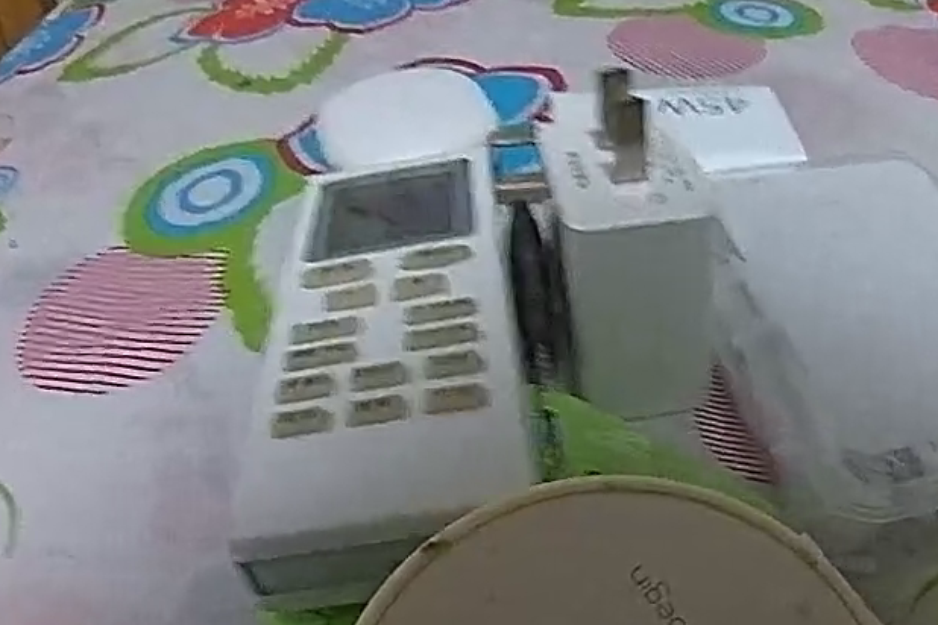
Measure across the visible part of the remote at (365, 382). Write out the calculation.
Actual size ≈ 4.3 cm
Edge pixels: (254, 397), (522, 363)
Size in the image = √((522 - 254)² + (397 - 363)²) = 270 px
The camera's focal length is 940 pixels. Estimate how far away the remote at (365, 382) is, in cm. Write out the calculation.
Distance from the camera = focal length × actual size / size in the image = 940 × 4.3 / 270 = 15.0 cm
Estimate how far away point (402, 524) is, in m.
0.125
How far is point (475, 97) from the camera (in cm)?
23.6
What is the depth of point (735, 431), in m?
0.175
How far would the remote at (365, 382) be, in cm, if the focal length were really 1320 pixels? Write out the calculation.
Distance from the camera = focal length × actual size / size in the image = 1320 × 4.3 / 270 = 21.0 cm
